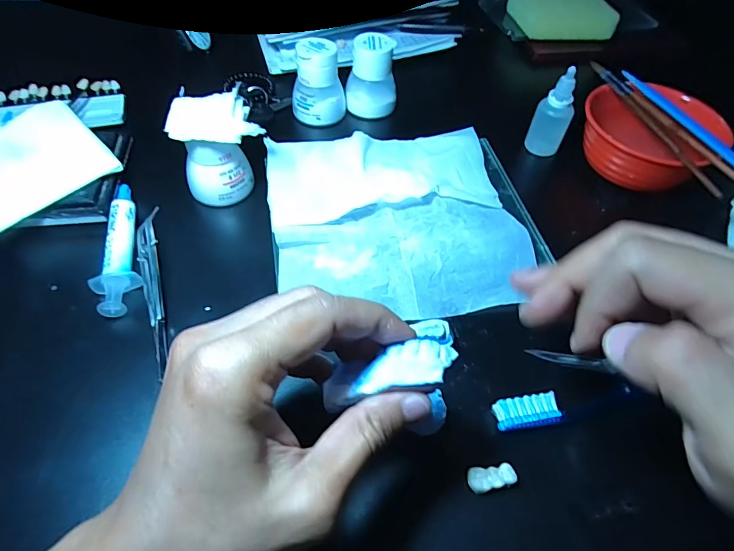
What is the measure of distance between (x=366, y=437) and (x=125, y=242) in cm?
23.1

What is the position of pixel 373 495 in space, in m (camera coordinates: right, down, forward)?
(0.003, 0.117, 0.235)

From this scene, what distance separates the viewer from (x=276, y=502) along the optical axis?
15.0cm

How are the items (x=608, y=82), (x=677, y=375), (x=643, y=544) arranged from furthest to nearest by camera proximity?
(x=608, y=82) → (x=643, y=544) → (x=677, y=375)

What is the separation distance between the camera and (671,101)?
0.372 m

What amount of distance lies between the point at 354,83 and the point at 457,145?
0.127 metres

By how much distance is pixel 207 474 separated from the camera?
14.5cm

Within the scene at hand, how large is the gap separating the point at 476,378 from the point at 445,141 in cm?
20.5

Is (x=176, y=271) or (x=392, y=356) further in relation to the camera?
(x=176, y=271)

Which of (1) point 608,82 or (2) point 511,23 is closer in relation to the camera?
(1) point 608,82

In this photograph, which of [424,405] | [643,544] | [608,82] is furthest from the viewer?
[608,82]

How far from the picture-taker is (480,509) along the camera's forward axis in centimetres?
23.1

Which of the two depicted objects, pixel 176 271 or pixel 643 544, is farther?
pixel 176 271

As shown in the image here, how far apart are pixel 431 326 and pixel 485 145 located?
20.9 cm

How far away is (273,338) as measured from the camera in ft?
0.510

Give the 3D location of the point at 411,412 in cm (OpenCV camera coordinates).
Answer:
(1.8, 5.6, 18.3)

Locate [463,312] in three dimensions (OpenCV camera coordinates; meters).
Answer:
(0.066, 0.025, 0.303)

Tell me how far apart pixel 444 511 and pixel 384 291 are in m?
0.135

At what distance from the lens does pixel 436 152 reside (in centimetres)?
37.0

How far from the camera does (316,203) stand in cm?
32.9

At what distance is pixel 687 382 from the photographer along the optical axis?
13.5cm

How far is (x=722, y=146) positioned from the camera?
338 millimetres

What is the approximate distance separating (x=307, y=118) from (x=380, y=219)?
0.149 metres
